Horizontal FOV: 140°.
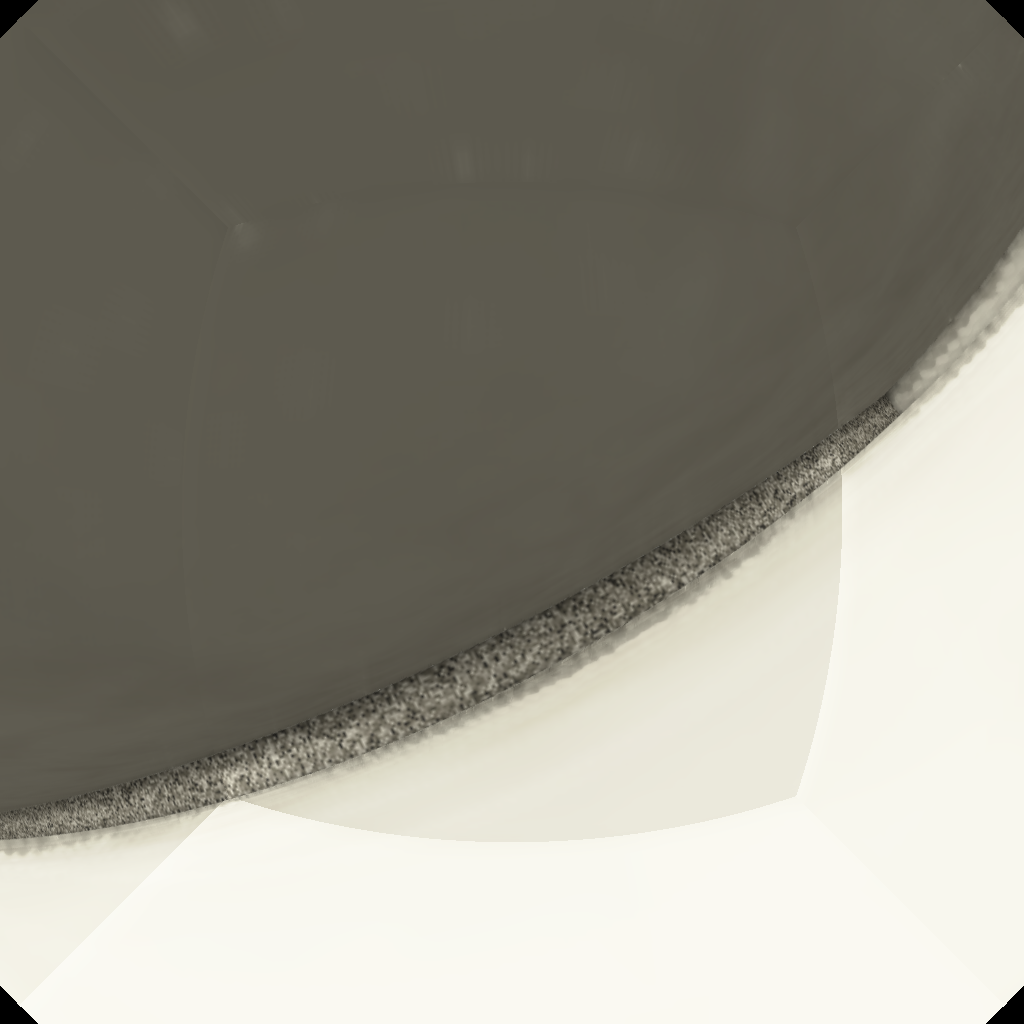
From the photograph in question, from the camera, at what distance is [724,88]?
124mm

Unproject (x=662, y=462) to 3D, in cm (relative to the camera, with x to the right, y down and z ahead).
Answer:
(24.6, -8.1, 65.6)

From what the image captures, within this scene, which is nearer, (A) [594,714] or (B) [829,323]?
(A) [594,714]

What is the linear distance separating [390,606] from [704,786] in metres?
0.615

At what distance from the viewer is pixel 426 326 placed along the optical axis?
213mm

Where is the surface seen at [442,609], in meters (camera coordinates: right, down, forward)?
(-0.131, 0.184, 0.772)

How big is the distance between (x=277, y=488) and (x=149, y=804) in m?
2.136

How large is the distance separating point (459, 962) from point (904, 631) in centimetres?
5.7

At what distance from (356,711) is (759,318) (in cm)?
159.8

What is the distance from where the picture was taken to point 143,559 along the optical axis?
0.750ft

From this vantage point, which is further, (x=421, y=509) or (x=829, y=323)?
(x=829, y=323)

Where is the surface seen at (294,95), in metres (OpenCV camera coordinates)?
(-0.075, -0.143, 0.079)

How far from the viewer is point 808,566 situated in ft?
0.389

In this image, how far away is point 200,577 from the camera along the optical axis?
0.289 m

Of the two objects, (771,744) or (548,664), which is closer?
(771,744)

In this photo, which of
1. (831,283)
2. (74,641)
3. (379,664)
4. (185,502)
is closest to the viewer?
(185,502)

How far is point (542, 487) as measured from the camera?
0.496 meters

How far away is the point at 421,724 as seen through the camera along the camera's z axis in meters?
1.346

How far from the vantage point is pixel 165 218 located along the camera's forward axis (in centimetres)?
9.0

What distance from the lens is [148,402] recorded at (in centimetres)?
14.8

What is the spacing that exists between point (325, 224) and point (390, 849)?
205mm

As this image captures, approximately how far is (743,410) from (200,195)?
756mm

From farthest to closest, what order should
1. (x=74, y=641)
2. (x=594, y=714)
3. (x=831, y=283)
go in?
1. (x=831, y=283)
2. (x=74, y=641)
3. (x=594, y=714)
